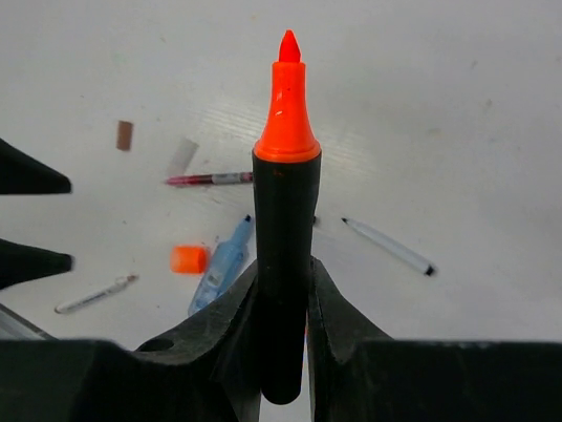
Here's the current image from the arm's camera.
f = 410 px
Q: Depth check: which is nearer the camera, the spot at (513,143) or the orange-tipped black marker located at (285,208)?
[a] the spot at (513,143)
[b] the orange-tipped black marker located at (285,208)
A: [b]
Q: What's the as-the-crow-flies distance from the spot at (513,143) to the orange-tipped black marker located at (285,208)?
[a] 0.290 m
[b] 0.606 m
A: [a]
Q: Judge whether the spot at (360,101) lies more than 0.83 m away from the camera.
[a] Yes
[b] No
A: [b]
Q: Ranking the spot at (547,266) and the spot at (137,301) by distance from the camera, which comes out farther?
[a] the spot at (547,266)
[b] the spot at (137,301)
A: [b]
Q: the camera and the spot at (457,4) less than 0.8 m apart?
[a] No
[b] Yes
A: [b]
